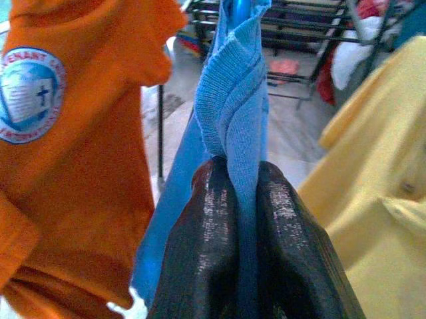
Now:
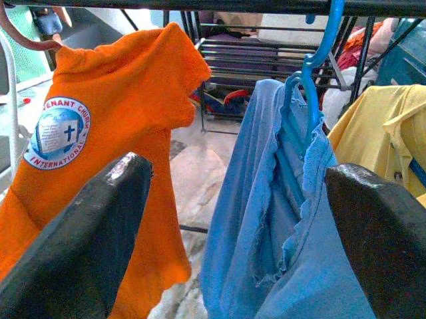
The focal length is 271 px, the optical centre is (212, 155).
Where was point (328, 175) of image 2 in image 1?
on the gripper
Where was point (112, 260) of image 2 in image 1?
on the gripper
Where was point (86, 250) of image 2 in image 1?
on the gripper
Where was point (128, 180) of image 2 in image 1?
on the gripper
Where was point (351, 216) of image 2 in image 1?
on the gripper
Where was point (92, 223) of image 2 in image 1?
on the gripper
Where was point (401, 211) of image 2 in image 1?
on the gripper
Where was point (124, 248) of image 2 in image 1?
on the gripper
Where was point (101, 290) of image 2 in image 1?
on the gripper
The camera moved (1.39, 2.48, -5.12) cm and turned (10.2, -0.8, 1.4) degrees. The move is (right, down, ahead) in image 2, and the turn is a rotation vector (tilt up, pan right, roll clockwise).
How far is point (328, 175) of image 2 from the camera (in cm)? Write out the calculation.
In image 1: it moves with the camera, so can't triangulate
Estimated depth: about 9.9 cm
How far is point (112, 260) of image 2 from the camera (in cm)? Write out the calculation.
In image 1: it moves with the camera, so can't triangulate
Estimated depth: about 6.9 cm
